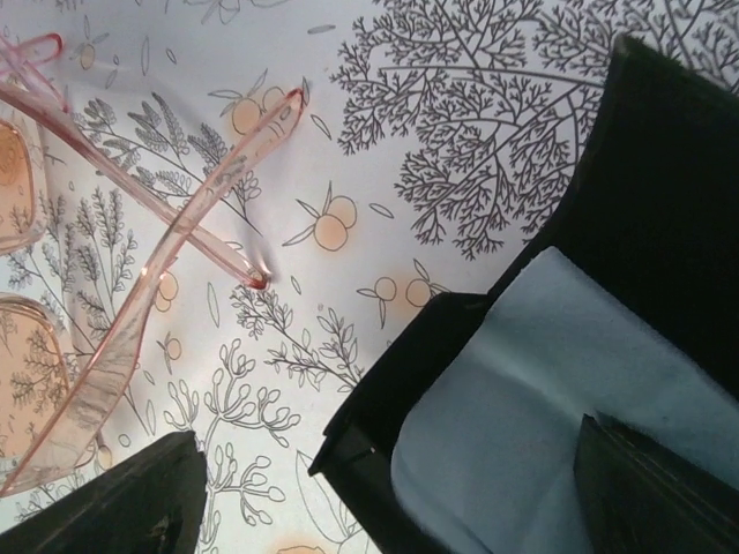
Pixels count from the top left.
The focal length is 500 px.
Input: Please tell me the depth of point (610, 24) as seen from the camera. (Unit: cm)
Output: About 9.9 cm.
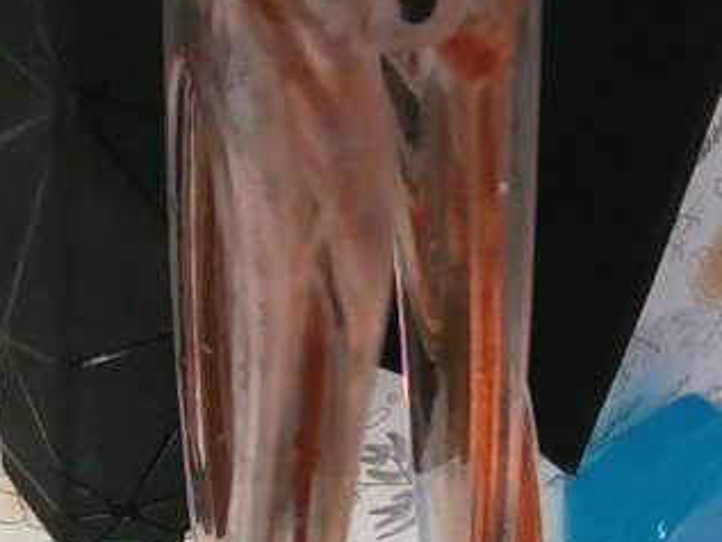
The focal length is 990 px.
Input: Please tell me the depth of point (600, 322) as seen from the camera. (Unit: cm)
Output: About 16.8 cm.
